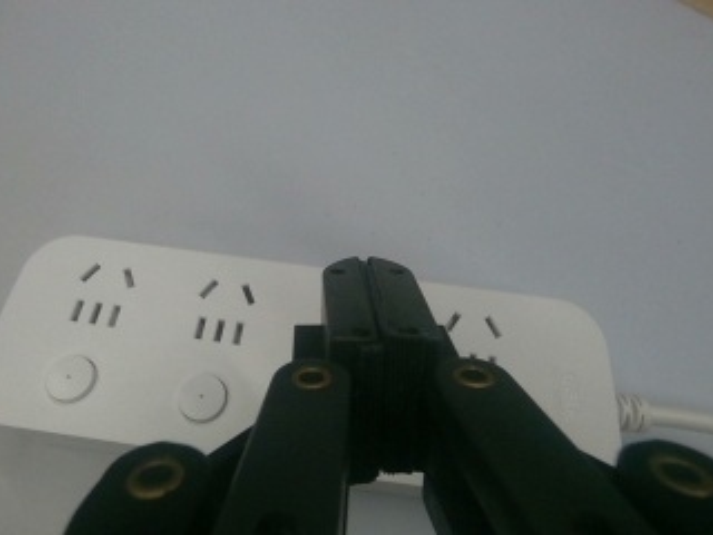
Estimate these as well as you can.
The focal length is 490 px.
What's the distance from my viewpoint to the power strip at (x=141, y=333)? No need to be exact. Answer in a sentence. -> The power strip at (x=141, y=333) appears at a camera distance of 6in.
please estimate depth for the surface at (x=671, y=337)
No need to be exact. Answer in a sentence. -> The surface at (x=671, y=337) appears at a camera distance of 8in.
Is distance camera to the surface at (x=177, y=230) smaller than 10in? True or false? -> true
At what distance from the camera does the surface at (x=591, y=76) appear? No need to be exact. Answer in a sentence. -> Looking through the camera, the surface at (x=591, y=76) is about 11in away.
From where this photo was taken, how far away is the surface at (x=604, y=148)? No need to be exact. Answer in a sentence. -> Relative to the camera, the surface at (x=604, y=148) sits at a depth of 10in.
